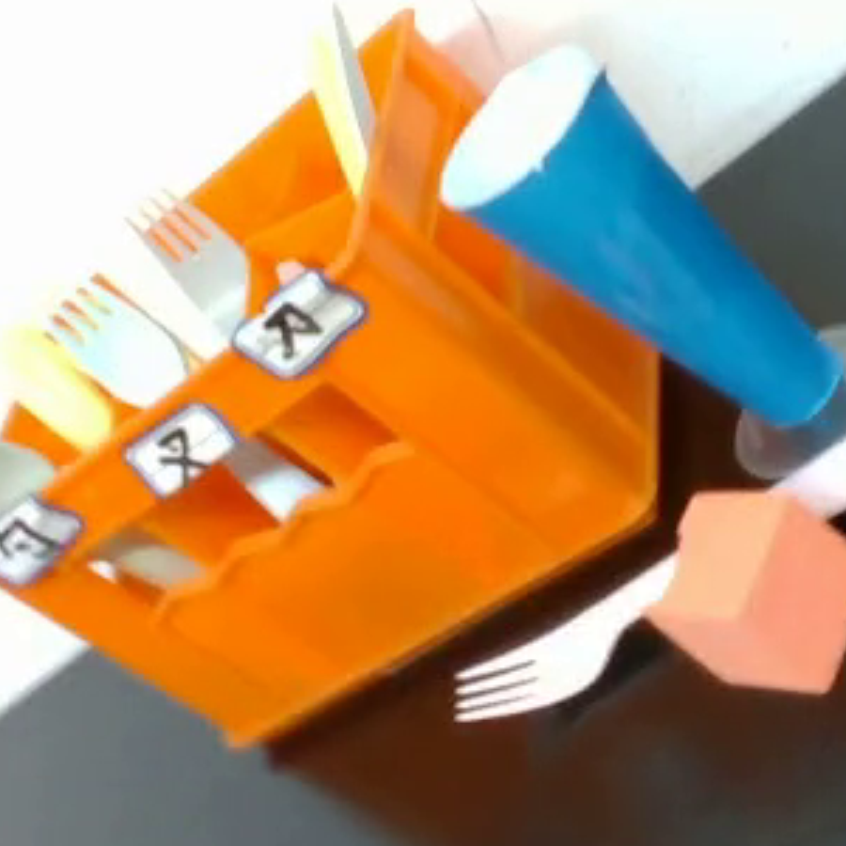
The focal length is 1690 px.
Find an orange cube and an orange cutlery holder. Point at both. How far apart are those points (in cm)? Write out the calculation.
Orange cube: at (768, 596), depth ~ 31.5 cm
Orange cutlery holder: at (472, 413), depth ~ 36.2 cm
Gap in the image plane ~ 6.3 cm
Depth gap = 36.2 - 31.5 = 4.7 cm
Total distance = sqrt(gap in the image plane**2 + depth gap**2) = sqrt(6.3**2 + 4.7**2) = 7.9 cm
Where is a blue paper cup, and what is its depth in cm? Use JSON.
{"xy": [554, 162], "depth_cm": 31.8}
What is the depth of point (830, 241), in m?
0.396
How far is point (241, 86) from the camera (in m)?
0.505
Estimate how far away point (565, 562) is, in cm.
39.4
